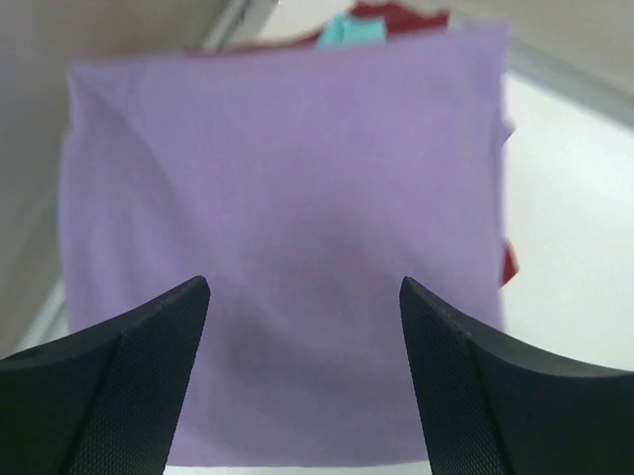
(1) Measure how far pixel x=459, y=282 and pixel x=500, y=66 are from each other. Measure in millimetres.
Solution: 110
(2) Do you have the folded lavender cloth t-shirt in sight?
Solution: Yes.
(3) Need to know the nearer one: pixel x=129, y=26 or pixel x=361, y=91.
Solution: pixel x=361, y=91
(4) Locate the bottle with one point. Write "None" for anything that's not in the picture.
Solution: None
